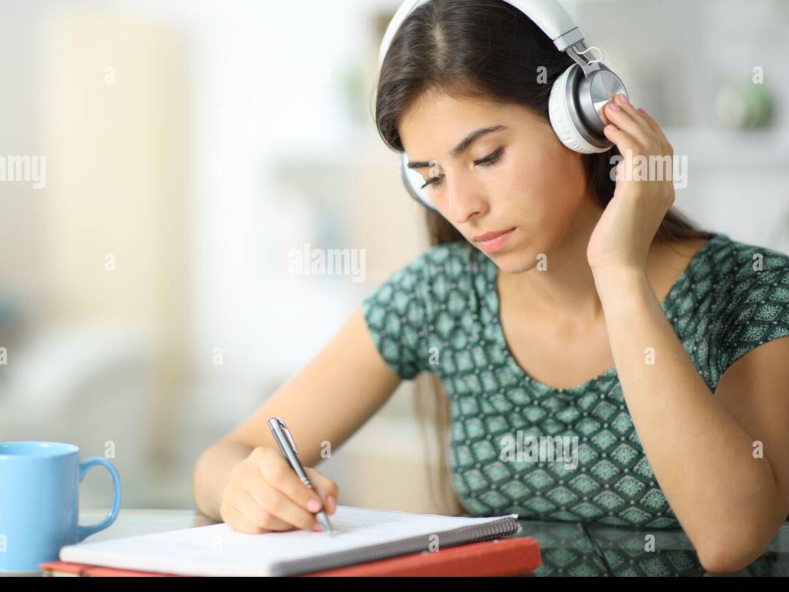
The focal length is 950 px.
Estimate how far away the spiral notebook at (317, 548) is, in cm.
66.3
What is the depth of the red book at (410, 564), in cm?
65.6
